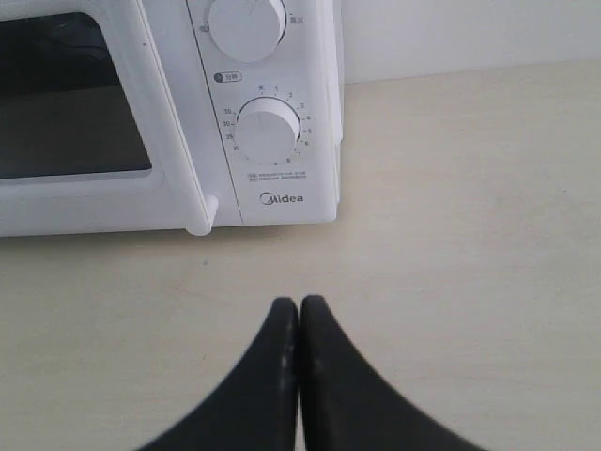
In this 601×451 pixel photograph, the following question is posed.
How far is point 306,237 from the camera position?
405 millimetres

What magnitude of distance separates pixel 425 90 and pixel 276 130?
0.360 m

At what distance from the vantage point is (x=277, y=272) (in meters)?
0.374

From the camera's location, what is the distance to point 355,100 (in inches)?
24.31

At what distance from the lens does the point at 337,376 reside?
79 mm

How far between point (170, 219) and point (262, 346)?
1.038 feet

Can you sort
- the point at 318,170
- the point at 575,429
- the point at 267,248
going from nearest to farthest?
the point at 575,429, the point at 318,170, the point at 267,248

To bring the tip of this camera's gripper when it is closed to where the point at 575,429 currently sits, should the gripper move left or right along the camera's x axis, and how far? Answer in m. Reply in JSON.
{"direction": "right", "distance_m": 0.148}

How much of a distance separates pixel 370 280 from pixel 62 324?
0.240 m

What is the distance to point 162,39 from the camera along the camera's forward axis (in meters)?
0.300

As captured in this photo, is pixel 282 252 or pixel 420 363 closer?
pixel 420 363

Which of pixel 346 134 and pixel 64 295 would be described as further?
pixel 346 134

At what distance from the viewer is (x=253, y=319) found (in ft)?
1.111

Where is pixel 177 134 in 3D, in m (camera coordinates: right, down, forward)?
(-0.082, -0.048, 0.310)

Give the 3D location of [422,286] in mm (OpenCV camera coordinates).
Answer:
(91, 59, 342)

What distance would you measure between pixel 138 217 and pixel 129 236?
0.178 ft

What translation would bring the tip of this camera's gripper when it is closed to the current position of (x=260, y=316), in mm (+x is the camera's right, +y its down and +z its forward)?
(-28, 49, 220)

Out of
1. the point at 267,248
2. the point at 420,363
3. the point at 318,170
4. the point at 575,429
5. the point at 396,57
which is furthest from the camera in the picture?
the point at 396,57

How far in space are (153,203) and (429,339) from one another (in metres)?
0.237

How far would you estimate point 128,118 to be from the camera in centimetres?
34.6

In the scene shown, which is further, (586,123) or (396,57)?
(396,57)

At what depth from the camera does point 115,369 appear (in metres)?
0.320

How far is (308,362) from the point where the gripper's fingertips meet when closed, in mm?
28

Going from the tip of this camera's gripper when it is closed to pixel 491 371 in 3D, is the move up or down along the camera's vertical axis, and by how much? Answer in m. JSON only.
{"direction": "down", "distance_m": 0.068}

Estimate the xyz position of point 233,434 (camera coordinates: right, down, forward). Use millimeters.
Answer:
(-9, 30, 62)

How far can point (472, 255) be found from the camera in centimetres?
36.2

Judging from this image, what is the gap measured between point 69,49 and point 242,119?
0.127 meters
